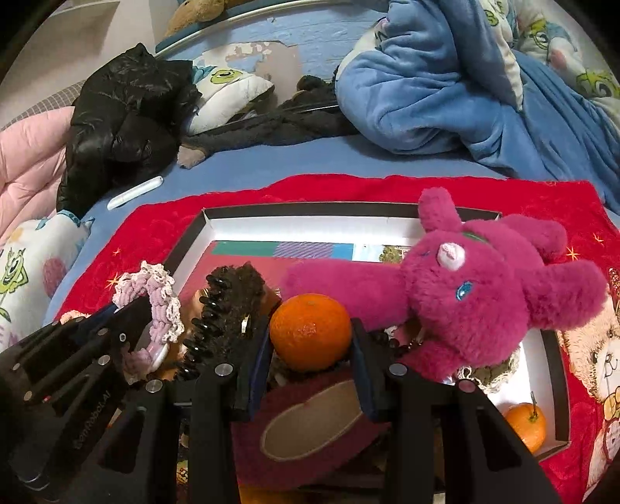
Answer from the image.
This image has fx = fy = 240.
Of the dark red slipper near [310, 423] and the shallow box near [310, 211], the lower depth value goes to the dark red slipper.
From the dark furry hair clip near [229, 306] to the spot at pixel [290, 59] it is 35.9 inches.
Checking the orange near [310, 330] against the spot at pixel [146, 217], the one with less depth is the orange near [310, 330].
